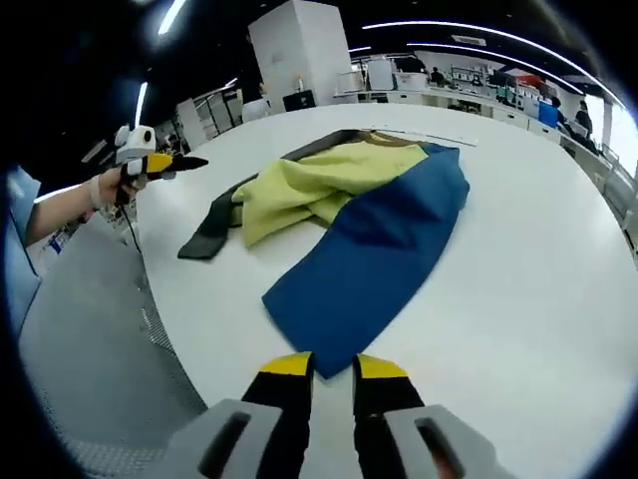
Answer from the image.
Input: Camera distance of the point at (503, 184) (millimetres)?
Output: 220 millimetres
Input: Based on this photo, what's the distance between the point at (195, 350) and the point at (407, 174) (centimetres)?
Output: 24.6 centimetres
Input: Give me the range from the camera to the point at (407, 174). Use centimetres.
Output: 17.7 centimetres
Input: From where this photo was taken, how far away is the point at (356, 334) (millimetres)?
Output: 130 millimetres
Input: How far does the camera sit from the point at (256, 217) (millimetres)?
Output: 198 millimetres
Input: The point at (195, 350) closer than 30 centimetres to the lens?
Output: Yes
